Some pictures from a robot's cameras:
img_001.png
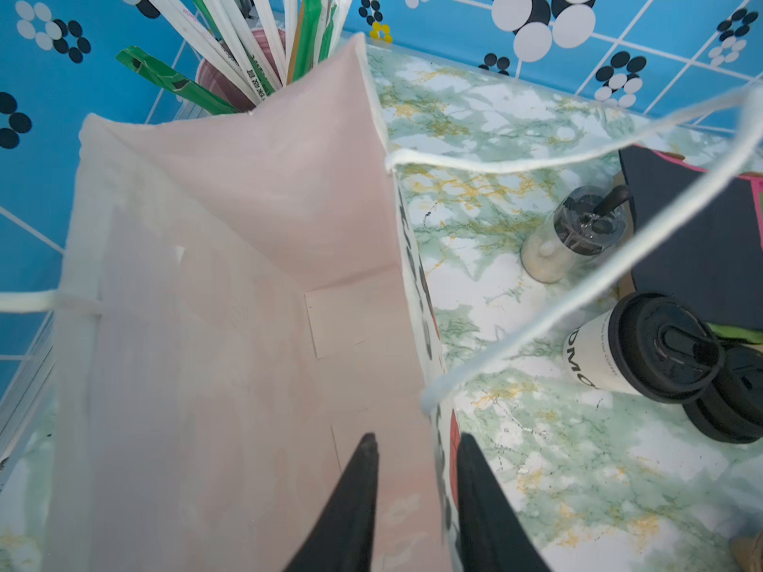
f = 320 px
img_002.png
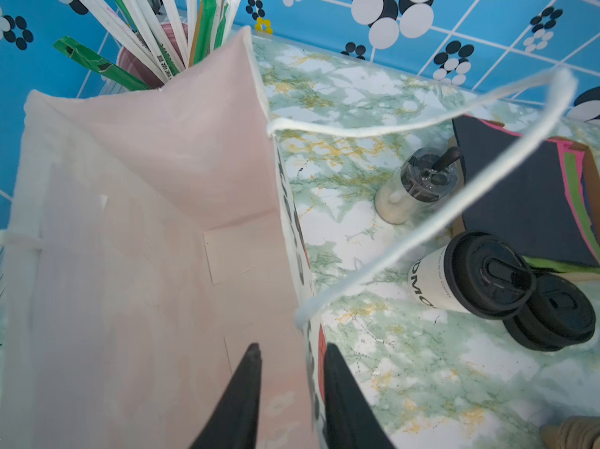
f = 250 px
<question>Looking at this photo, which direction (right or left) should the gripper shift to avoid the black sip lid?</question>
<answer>left</answer>
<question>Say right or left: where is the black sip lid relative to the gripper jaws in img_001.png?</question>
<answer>right</answer>
